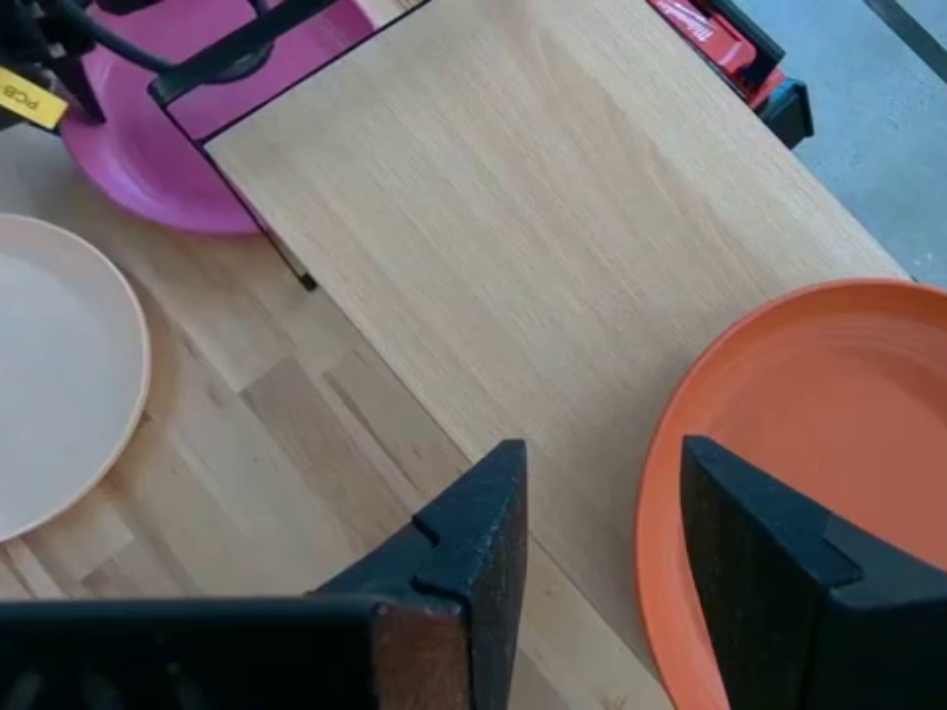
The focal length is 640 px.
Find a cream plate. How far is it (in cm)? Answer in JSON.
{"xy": [24, 316], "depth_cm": 36.8}
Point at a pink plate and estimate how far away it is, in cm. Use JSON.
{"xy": [137, 158], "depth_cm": 38.6}
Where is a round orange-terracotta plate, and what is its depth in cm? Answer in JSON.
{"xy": [878, 391], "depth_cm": 24.8}
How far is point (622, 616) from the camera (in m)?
0.236
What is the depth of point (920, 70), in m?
1.578
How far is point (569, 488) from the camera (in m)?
0.243
